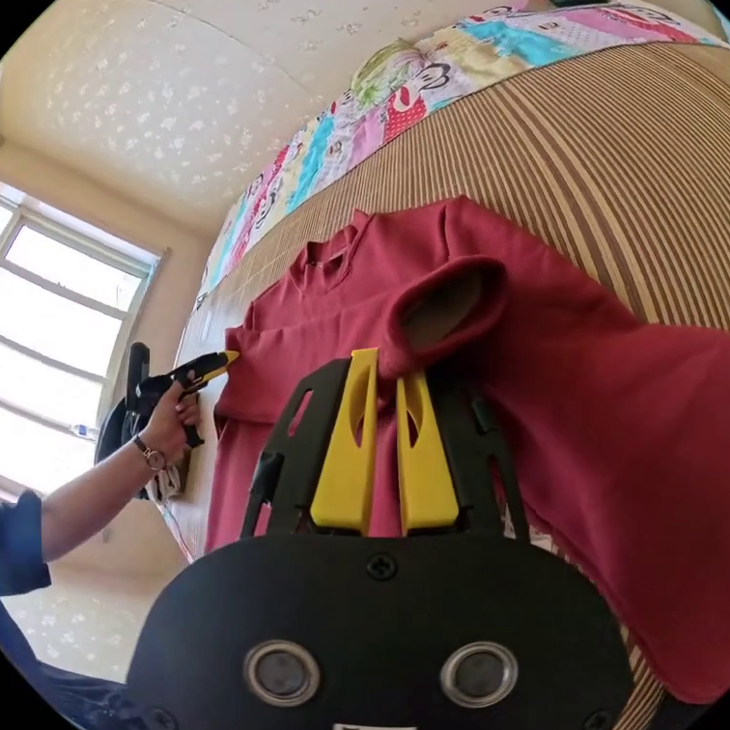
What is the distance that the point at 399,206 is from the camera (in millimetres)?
385

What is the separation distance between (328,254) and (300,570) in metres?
0.49

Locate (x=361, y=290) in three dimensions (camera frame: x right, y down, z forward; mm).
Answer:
(-5, -104, 369)

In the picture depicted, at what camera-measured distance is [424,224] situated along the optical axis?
1.047 feet

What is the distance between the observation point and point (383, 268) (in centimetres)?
34.5

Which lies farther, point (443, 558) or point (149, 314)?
point (149, 314)

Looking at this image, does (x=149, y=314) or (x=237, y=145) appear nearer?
(x=237, y=145)

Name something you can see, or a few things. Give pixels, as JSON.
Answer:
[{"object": "shirt", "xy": [613, 406]}, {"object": "sleeve cuff", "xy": [450, 302]}, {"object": "window", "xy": [23, 339]}, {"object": "mat", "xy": [690, 176]}]

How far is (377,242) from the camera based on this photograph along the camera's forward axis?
14.26 inches

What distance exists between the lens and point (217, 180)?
145.7 cm

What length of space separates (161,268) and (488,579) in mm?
2512

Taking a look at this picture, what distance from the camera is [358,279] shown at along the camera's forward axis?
1.240 feet

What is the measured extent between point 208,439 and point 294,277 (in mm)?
485

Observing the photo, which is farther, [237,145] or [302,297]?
[237,145]

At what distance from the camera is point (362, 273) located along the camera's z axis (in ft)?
1.23

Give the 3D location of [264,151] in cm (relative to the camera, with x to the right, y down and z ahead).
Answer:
(-63.4, -128.7, 127.8)

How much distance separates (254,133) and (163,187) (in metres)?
0.92

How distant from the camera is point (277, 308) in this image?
53.9 cm
